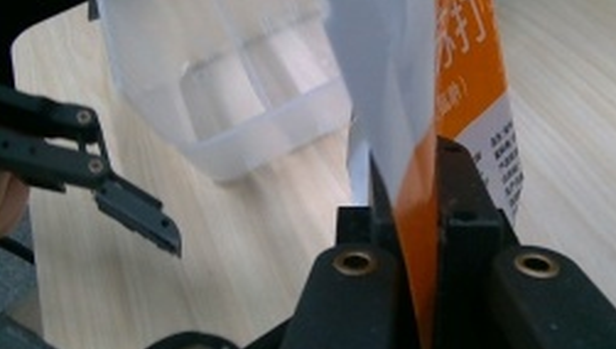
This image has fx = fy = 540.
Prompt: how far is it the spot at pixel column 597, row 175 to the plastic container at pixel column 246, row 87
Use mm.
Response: 243mm.

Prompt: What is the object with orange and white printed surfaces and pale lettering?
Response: A printed package

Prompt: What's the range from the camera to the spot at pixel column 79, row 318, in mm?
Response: 325mm.

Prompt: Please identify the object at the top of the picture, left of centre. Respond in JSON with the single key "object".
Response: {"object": "translucent plastic container"}

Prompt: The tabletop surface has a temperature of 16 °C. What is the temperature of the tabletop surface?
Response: 16 °C

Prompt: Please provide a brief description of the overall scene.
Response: A black gripper holds an orange and white printed package above a light wood-grain surface. A translucent plastic container rests nearby, and another dark mechanical gripper is visible at the left.

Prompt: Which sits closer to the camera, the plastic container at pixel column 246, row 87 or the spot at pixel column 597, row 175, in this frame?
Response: The spot at pixel column 597, row 175.

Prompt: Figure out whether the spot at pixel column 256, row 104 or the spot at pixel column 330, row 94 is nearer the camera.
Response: The spot at pixel column 330, row 94.

